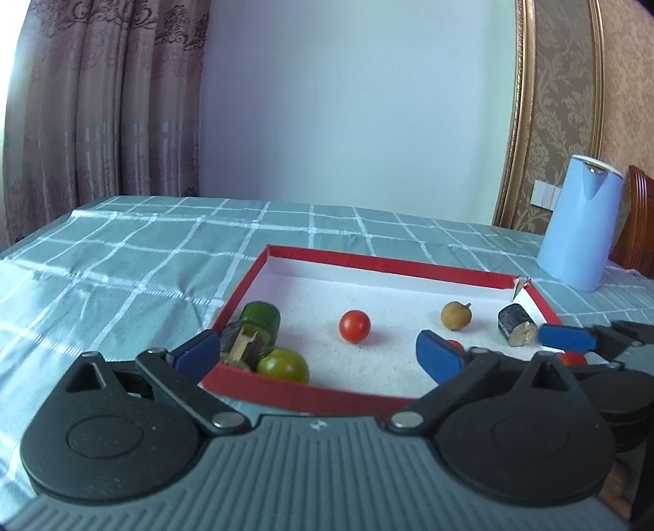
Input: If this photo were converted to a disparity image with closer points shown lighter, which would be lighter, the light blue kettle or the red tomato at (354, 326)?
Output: the red tomato
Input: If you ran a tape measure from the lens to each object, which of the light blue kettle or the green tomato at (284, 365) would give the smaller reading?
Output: the green tomato
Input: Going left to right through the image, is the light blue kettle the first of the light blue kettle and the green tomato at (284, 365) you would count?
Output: no
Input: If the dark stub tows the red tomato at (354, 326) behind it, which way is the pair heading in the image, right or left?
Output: right
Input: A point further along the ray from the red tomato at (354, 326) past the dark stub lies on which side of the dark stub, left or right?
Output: right
